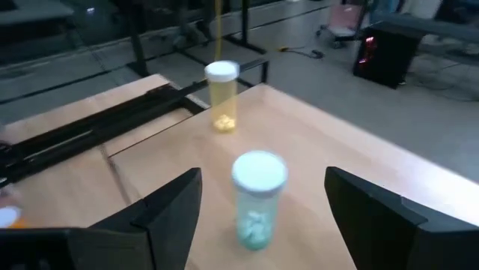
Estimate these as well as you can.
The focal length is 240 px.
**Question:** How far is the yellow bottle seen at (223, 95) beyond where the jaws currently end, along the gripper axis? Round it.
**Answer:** 0.12 m

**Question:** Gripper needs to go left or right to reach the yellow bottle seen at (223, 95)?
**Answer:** Left

